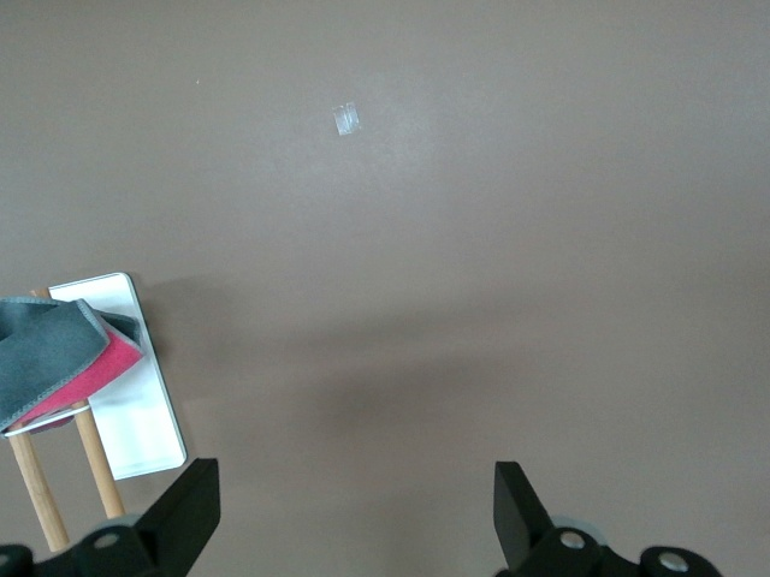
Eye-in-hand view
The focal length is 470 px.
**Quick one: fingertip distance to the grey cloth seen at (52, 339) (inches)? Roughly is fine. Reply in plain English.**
The grey cloth lies roughly 15 inches from the fingertips.

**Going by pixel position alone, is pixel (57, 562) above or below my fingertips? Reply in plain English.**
In the image, pixel (57, 562) is below the fingertips.

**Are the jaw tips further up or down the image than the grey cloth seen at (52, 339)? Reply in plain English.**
In the image, the jaw tips appear further down.

